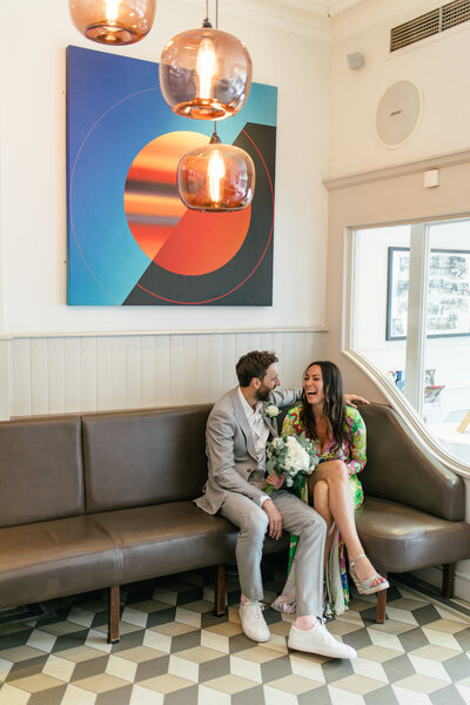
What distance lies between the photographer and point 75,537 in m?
3.00

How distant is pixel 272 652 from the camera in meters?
2.96

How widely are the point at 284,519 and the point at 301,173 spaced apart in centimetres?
227

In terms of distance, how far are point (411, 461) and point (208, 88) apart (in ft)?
8.20

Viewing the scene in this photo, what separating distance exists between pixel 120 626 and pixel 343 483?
4.10 feet

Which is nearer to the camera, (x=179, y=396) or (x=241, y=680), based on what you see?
(x=241, y=680)

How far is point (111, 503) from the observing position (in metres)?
3.43

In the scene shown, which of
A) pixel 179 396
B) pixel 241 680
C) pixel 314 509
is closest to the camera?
pixel 241 680

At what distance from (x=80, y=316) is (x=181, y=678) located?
190 centimetres

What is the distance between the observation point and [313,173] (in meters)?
4.43

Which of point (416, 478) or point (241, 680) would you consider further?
point (416, 478)

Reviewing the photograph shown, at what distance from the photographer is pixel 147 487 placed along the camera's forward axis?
3537mm

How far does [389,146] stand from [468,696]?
2.89m

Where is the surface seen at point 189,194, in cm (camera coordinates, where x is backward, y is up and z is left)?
(-229, 54, 15)

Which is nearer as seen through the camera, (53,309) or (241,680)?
(241,680)

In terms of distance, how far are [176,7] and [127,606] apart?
10.6ft

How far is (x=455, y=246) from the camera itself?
12.1 feet

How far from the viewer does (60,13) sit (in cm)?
349

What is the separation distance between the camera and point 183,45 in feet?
5.78

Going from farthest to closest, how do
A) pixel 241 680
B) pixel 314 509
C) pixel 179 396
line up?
pixel 179 396 → pixel 314 509 → pixel 241 680

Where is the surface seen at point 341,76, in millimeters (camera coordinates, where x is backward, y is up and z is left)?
(-4355, 1778, -686)

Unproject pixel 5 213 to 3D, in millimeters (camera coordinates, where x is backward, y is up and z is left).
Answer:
(-3463, 714, 1179)

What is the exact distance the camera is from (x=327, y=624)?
321 centimetres
